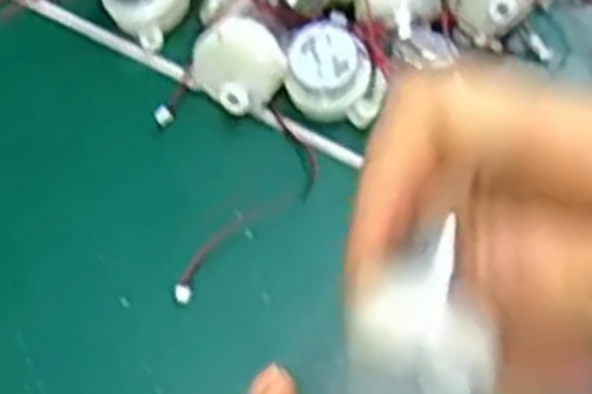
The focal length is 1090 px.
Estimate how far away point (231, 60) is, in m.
0.392
